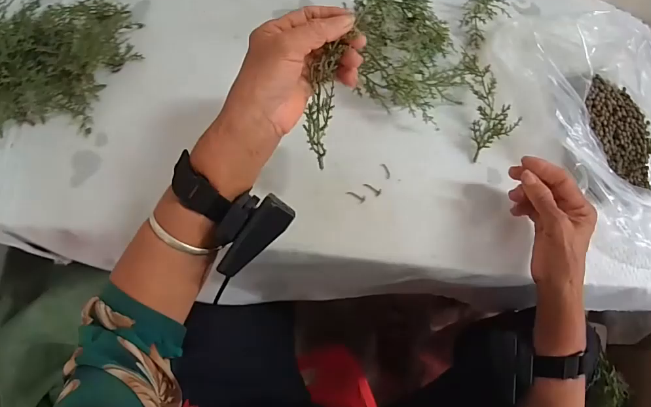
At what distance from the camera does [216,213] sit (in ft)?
0.986

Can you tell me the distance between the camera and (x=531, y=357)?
0.322 metres

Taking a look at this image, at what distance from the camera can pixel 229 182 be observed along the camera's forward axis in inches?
11.79

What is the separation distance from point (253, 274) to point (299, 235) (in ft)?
0.452

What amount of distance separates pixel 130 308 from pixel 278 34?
0.242 metres

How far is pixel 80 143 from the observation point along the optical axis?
410 millimetres

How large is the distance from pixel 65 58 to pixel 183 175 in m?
0.289

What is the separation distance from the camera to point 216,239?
12.18 inches

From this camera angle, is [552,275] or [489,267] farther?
[489,267]

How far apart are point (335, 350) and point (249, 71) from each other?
2.434 feet

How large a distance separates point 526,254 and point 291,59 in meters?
0.313

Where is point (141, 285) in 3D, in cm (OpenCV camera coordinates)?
(-14.7, 6.1, 29.2)

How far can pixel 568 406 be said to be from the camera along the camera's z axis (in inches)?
11.66

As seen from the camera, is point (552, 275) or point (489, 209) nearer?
point (552, 275)

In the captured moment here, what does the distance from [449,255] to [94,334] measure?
1.109 ft

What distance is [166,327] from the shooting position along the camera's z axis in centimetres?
30.6

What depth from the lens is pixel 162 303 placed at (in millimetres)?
299

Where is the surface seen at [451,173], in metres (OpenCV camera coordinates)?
(0.134, -0.034, 0.416)

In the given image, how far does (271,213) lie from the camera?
0.300m

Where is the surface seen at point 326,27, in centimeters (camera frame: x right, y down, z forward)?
(-0.1, -13.4, 28.4)
